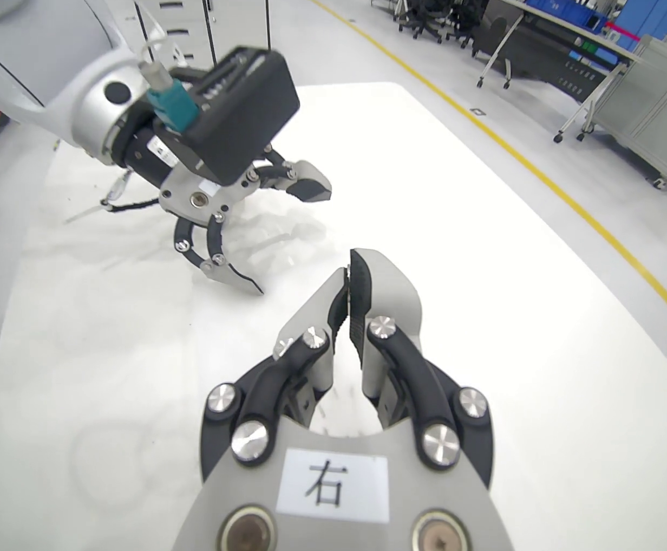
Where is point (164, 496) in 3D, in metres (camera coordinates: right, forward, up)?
(-0.107, 0.159, -0.140)

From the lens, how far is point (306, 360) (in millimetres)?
78

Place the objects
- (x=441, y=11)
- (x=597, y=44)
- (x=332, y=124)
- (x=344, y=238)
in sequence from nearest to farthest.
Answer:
(x=344, y=238) → (x=332, y=124) → (x=597, y=44) → (x=441, y=11)

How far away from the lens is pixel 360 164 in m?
0.36

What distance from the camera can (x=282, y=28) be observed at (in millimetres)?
2918

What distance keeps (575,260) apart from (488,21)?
3981mm

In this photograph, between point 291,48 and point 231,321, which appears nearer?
point 231,321

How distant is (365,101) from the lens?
1.541 ft

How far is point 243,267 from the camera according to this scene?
0.842ft

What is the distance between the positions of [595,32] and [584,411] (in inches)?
115.85

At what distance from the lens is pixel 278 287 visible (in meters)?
0.24

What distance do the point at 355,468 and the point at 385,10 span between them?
5623 millimetres

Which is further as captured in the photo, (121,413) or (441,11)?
(441,11)

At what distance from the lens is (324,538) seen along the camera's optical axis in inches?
1.76

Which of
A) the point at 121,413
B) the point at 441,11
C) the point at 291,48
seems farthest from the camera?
the point at 441,11

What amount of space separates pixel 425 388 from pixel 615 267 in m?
1.88

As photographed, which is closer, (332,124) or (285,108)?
(285,108)

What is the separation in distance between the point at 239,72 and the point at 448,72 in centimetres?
344.4

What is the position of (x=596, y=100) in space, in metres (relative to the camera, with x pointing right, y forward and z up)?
(2.061, 1.772, 1.362)

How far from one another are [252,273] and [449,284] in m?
0.19

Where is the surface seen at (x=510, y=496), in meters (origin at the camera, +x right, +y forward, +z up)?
(0.118, 0.165, -0.148)

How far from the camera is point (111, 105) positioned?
15.7cm

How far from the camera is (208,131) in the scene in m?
0.11
